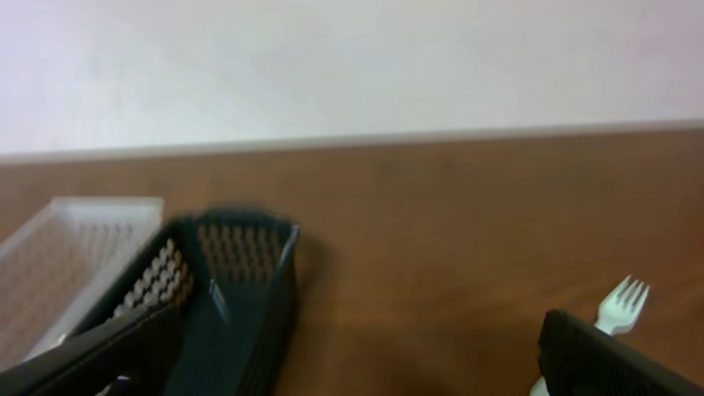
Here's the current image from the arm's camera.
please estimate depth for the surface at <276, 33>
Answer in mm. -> The surface at <276, 33> sits about 516 mm away.
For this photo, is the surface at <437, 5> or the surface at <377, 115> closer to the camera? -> The surface at <437, 5> is nearer the lens.
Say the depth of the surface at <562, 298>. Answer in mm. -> 344 mm, roughly.
